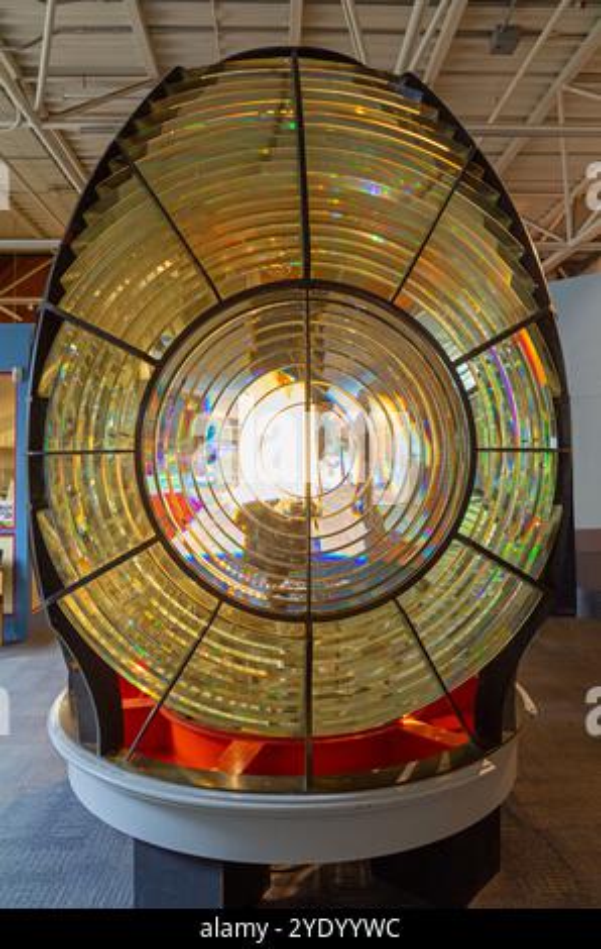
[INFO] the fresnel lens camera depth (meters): 3.20
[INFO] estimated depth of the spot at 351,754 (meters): 3.45
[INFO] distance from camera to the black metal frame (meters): 3.25
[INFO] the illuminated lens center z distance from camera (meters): 3.19
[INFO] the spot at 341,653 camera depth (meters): 3.23
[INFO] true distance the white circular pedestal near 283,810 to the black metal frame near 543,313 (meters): 1.82
